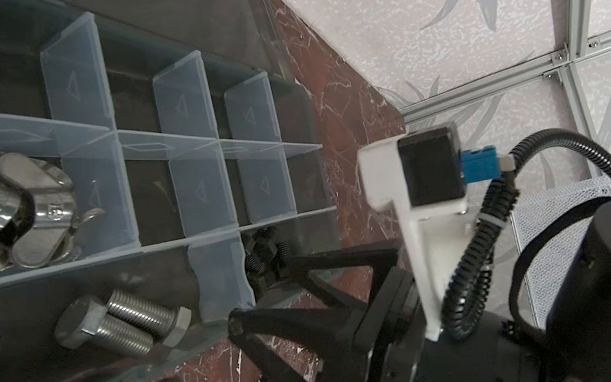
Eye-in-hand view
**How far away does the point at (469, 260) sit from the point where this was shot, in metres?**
0.152 metres

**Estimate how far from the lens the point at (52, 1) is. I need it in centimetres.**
22.8 centimetres

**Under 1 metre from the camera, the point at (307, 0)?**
yes

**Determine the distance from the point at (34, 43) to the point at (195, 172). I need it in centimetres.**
11.3 centimetres

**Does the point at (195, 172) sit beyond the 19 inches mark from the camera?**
no

